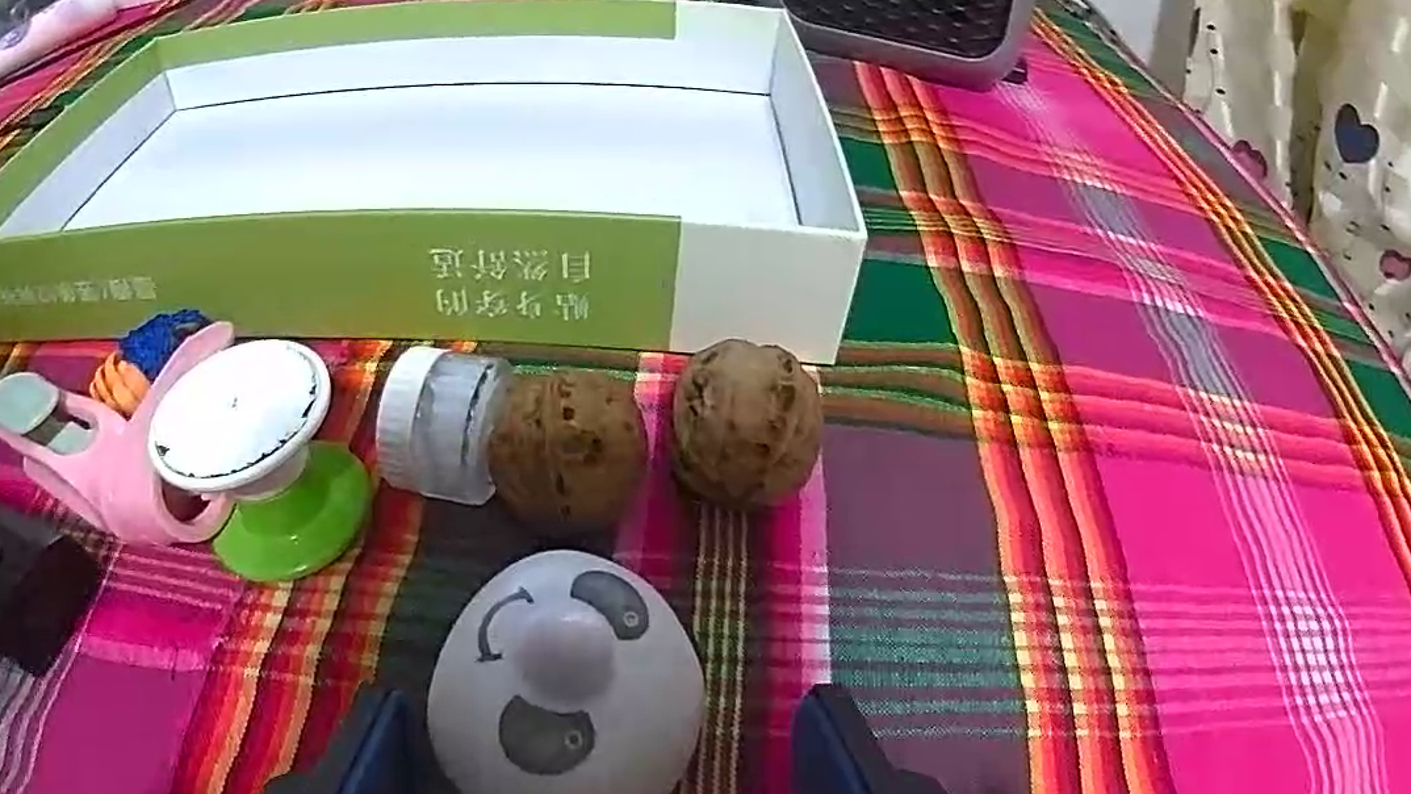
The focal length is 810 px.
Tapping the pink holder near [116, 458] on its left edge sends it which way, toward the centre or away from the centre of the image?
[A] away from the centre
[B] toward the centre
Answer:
[B]
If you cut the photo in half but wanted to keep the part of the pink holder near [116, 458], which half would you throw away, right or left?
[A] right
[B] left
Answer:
[A]
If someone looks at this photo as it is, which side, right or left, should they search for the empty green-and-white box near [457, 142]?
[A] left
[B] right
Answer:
[A]
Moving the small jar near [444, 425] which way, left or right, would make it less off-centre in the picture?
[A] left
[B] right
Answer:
[B]
